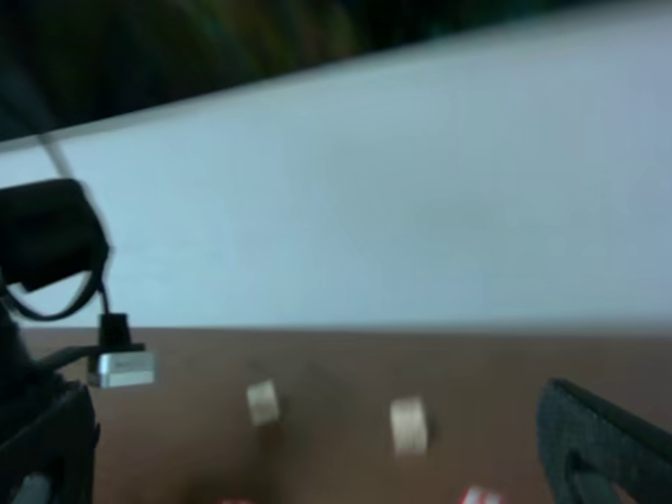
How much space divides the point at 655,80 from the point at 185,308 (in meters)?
0.747

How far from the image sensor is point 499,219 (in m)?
0.622

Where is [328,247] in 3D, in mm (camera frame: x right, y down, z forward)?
(-13, -7, 696)

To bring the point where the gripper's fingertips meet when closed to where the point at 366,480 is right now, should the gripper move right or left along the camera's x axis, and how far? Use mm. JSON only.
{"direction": "right", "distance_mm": 33}

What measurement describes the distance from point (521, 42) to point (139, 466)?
0.655 m

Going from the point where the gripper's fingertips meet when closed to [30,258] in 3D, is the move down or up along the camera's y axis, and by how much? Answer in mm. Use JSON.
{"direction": "up", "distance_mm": 30}

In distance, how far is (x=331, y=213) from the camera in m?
0.679

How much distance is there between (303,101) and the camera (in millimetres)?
642

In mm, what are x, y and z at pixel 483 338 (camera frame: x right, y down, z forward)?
(197, 116, 623)

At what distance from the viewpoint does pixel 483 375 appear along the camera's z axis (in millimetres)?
546

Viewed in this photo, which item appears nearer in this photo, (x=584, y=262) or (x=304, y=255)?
(x=584, y=262)

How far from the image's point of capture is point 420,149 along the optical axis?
62.1 cm

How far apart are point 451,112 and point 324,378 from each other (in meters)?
0.381

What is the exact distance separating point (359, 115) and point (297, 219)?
0.178m

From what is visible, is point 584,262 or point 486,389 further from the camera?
point 584,262

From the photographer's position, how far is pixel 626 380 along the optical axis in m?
0.502

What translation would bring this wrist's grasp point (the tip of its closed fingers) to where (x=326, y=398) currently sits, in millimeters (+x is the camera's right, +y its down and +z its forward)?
(-6, 141, 450)

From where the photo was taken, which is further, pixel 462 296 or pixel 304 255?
pixel 304 255

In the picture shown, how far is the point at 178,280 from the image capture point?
785 millimetres

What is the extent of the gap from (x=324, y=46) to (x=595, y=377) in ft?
1.745

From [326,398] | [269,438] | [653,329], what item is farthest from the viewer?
[653,329]

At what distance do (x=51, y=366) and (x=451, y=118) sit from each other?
20.61 inches

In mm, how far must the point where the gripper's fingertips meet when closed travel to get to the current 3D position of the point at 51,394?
242

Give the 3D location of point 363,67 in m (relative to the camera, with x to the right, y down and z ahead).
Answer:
(0.036, -0.247, 0.610)

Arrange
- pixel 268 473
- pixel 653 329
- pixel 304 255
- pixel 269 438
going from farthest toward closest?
pixel 304 255
pixel 653 329
pixel 269 438
pixel 268 473

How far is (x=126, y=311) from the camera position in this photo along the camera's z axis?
836 millimetres

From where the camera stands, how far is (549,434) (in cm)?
9.2
